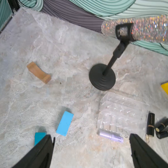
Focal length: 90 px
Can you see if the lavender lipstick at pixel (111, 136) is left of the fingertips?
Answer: no
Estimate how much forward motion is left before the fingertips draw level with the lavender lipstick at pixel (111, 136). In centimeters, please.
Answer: 13
